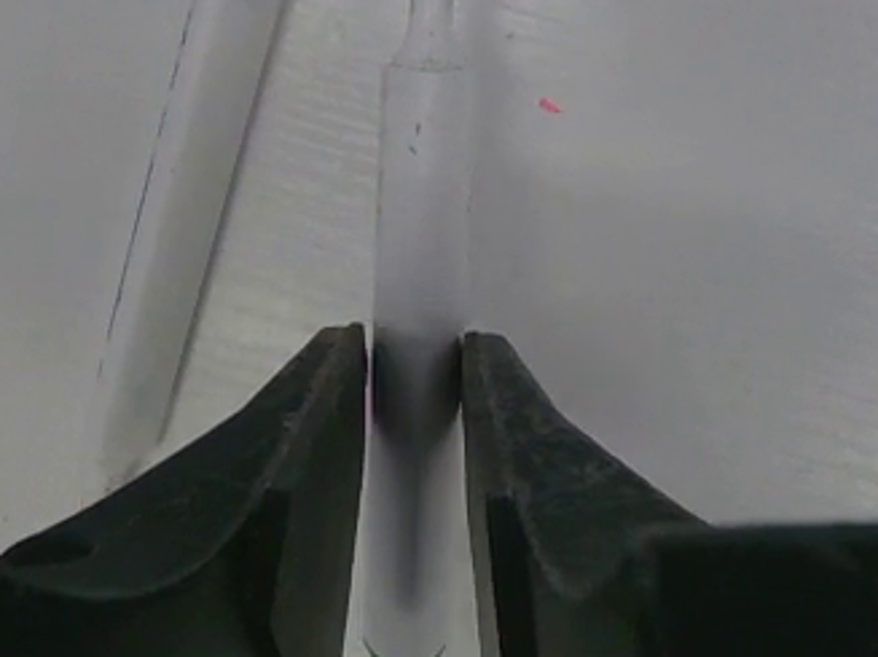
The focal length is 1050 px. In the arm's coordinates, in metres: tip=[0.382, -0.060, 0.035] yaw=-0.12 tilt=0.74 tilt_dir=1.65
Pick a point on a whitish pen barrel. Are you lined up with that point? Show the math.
Whitish pen barrel: at (422, 191)
Spot straight below the gripper: (412, 349)
Gap right in the picture: about 0.002 m
Gap up in the picture: about 0.022 m
Picture right, in the arm's axes = (cos(yaw), sin(yaw)) = (cos(-0.12), sin(-0.12)) = (0.993, -0.120)
Picture up, in the arm's axes = (-sin(yaw), cos(yaw)) = (0.120, 0.993)
Move = gap right * picture right + gap up * picture up = 0.002 * (0.993, -0.120) + 0.022 * (0.120, 0.993) = (0.005, 0.022) m
New position = tip + move = (0.382, -0.060) + (0.005, 0.022) = (0.387, -0.038) m
Distance to move = sqrt(0.005^2 + 0.022^2) = 0.023 m
Lined up (within 0.02 m)? 0.023 >= 0.02, so no
